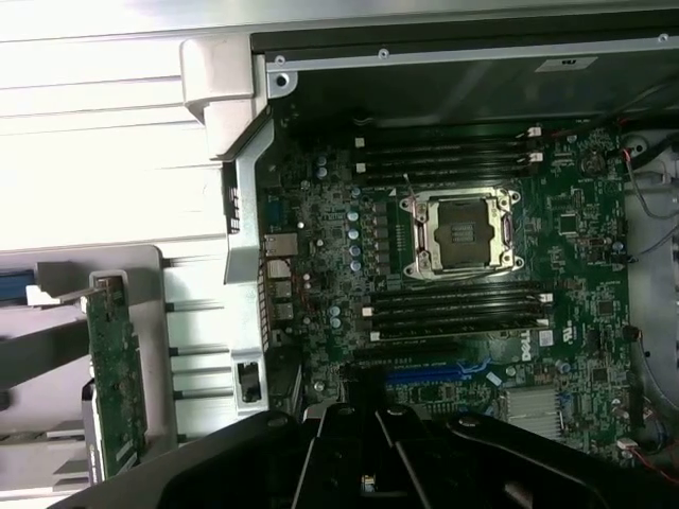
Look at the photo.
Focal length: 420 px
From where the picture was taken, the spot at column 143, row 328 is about 36.4cm away.
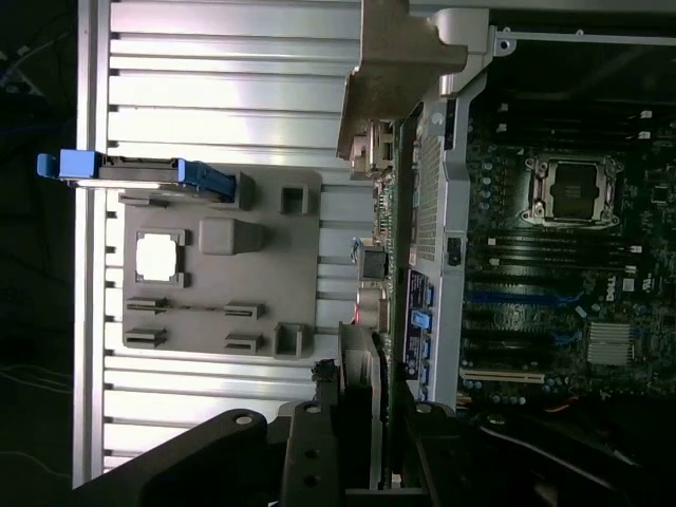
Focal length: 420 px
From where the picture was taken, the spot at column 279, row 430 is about 10.5cm away.
